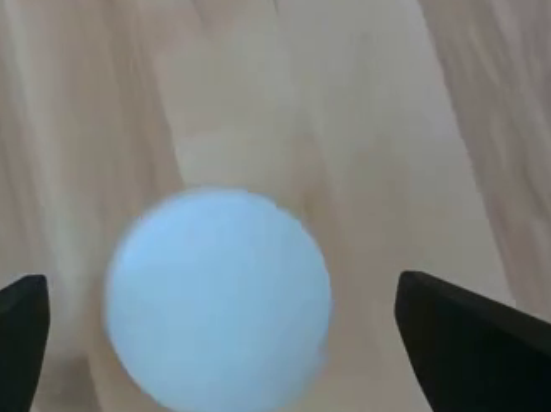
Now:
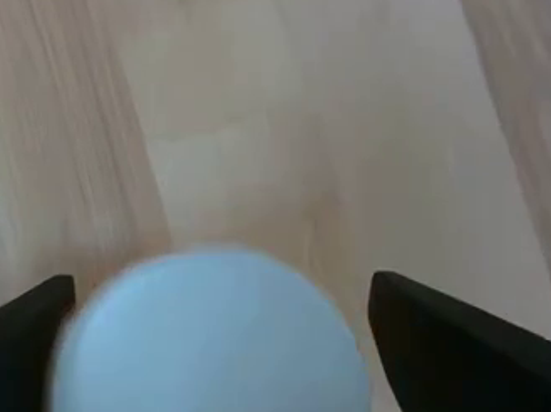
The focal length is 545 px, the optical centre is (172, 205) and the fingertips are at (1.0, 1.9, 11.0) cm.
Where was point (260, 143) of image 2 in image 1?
[267, 142]
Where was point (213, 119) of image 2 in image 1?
[228, 121]
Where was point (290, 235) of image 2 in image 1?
[293, 213]
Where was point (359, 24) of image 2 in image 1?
[347, 51]
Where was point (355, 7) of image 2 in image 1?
[345, 37]
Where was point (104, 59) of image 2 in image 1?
[141, 69]
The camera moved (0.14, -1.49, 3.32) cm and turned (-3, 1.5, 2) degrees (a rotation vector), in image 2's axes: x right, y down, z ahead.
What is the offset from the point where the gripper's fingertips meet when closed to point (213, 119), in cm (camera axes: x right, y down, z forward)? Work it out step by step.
In image 1: (228, 121)
Lens distortion: small
With the camera's turn undone = (228, 121) rotated by (3, -1.5, -2) degrees = (211, 90)
Shift in y = 90 - 119 = -29 px
Pixels from centre = 90 - 205 = -115 px
Depth = (focal length * move down - pixels from centre * move ahead) / shift = (545 * (-1.49) - (-115) * 3.32) / (-29) = (-812.05 - (-381.8)) / (-29) = -430.25 / (-29) = 14.8 cm
Right of the camera = (x - centre x) * depth / focal length = (213 - 172) * 14.8 / 545 = 1.1 cm
Down from the camera = (y - centre y) * depth / focal length = (119 - 205) * 14.8 / 545 = -2.3 cm
Offset = (right, down, depth) - fingertips = (1.1, -2.3, 14.8) - (1.0, 1.9, 11.0) = (0.1, -4.2, 3.8) cm
Would the fingertips close on that exact spot? no
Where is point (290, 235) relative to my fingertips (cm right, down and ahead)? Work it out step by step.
In image 1: (293, 213)
Lens distortion: small
With the camera's turn undone = (293, 213) rotated by (3, -1.5, -2) degrees = (278, 181)
Shift in y = 181 - 235 = -54 px
Pixels from centre = 181 - 205 = -24 px
Depth = (focal length * move down - pixels from centre * move ahead) / shift = (545 * (-1.49) - (-24) * 3.32) / (-54) = (-812.05 - (-79.68)) / (-54) = -732.37 / (-54) = 13.6 cm
Right of the camera = (x - centre x) * depth / focal length = (290 - 172) * 13.6 / 545 = 2.9 cm
Down from the camera = (y - centre y) * depth / focal length = (235 - 205) * 13.6 / 545 = 0.7 cm
Offset = (right, down, depth) - fingertips = (2.9, 0.7, 13.6) - (1.0, 1.9, 11.0) = (1.9, -1.2, 2.6) cm
Would the fingertips close on that exact spot? no
